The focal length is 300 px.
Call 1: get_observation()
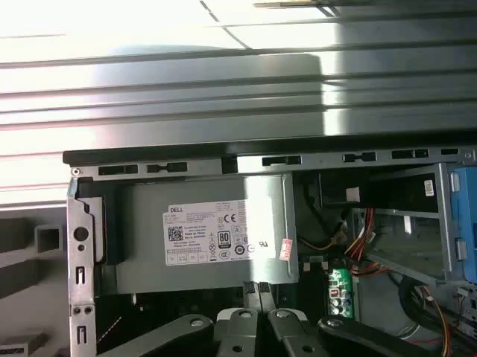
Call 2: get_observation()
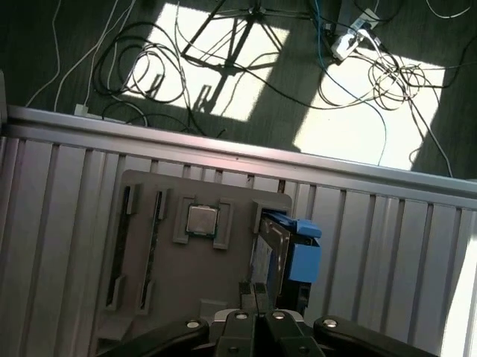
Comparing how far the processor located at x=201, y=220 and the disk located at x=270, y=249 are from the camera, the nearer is the disk.
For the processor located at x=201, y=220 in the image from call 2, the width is 0.03 m.
